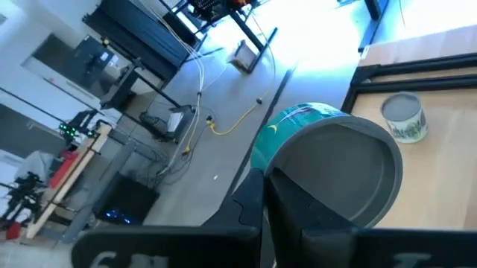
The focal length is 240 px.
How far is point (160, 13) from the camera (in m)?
4.204
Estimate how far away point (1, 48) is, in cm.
347.5
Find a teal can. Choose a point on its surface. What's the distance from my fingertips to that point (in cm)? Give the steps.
Where the fingertips would meet: pixel (262, 178), depth ≈ 11.0 cm
Teal can: pixel (333, 151), depth ≈ 12.0 cm
Forward = object depth − fingertip depth = 12.0 − 11.0 = 1.0 cm
Right of the fingertips ≈ 3.6 cm
Down from the fingertips ≈ -1.1 cm
Total distance = √(forward² + right² + down²) = √(1.0² + 3.6² + (-1.1)²) = 3.9 cm
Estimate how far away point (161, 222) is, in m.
2.410
